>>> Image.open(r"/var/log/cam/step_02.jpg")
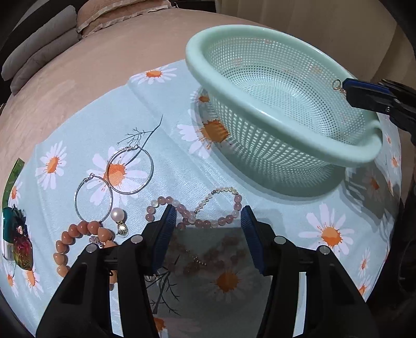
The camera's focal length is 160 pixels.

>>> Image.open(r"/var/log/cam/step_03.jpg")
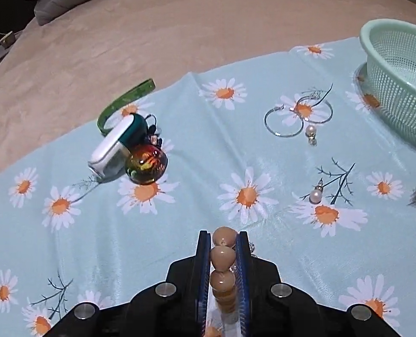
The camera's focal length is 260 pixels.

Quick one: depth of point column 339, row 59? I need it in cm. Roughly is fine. 35 centimetres
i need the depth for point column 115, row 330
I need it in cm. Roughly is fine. 6 centimetres
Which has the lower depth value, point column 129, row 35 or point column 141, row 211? Point column 141, row 211
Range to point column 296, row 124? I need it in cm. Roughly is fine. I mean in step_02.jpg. 7 centimetres
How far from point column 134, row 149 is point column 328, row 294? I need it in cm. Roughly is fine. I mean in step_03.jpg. 23 centimetres
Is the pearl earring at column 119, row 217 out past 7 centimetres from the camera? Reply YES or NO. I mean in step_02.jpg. YES
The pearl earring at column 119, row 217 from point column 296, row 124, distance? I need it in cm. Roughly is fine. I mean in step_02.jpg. 14 centimetres
